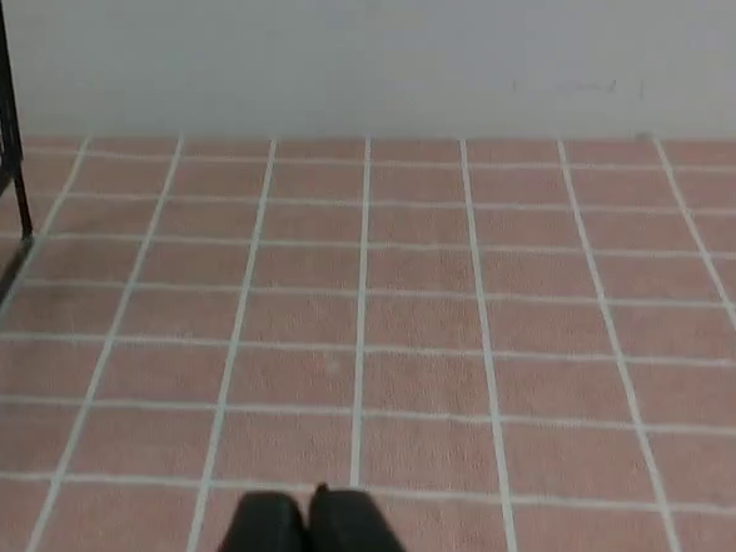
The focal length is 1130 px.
Operator: Which is farther from the spot the photo was taken from, the spot at (543,486) or the spot at (563,210)? Answer in a sentence.
Robot: It's the spot at (563,210).
Operator: Which is further into the scene, the spot at (110,205) or the spot at (56,485)? Answer in a sentence.
Robot: The spot at (110,205) sits farther back.
Operator: Which of these two is further from the camera: the spot at (220,377), the spot at (592,517)? Tell me briefly.
Robot: The spot at (220,377), I'd say.
